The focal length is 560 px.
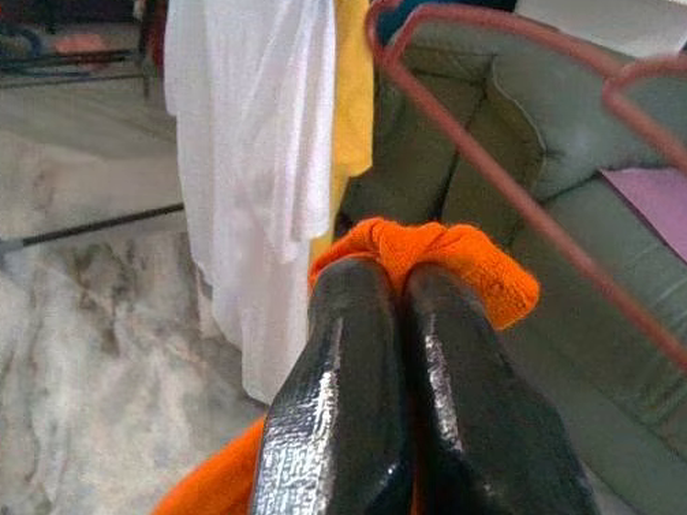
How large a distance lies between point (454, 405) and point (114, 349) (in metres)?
0.96

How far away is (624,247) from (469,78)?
0.36 meters

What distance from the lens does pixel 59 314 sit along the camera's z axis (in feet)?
3.16

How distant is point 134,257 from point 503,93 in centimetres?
74.6

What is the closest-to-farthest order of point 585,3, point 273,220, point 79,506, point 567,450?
point 567,450 < point 273,220 < point 79,506 < point 585,3

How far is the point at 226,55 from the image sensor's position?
2.031 feet

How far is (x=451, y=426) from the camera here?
61 mm

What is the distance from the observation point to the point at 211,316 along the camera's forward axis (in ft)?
3.34

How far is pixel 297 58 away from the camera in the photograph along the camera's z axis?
1.695 ft

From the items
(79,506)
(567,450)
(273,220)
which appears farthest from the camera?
(79,506)

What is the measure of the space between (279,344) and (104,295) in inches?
16.67

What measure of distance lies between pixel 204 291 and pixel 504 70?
661mm

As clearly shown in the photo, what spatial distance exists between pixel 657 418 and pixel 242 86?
2.259 ft

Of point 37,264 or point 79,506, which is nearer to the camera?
point 79,506

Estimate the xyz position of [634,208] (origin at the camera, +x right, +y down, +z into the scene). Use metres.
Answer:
(0.422, -0.071, 0.789)

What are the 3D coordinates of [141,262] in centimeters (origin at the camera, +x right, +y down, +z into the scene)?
(-39.4, 1.0, 108.7)

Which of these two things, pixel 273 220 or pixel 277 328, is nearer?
pixel 273 220

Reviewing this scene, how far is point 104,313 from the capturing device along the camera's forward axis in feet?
3.22

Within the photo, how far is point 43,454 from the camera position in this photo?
0.79m

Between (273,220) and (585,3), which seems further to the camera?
(585,3)

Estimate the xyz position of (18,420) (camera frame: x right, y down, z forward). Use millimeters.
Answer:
(-475, 238, 818)

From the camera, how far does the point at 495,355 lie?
0.07 metres

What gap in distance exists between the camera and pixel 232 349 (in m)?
0.97
